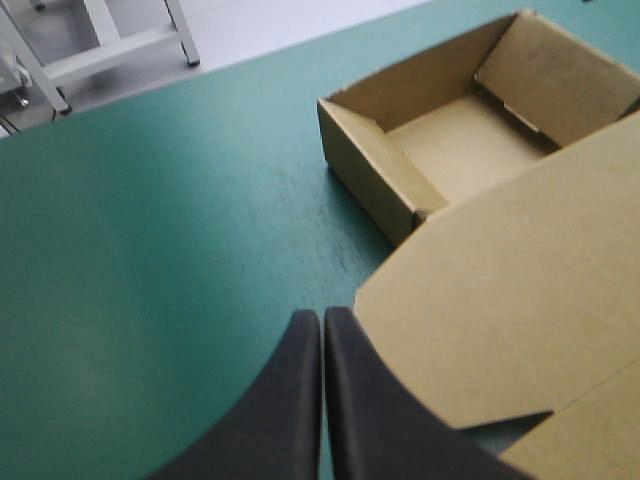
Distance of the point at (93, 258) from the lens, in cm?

57.2 cm

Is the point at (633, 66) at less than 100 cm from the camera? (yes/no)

yes

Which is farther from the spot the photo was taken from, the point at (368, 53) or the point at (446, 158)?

the point at (368, 53)

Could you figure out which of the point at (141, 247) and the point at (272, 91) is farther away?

the point at (272, 91)

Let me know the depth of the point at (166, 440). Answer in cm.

43.6 cm

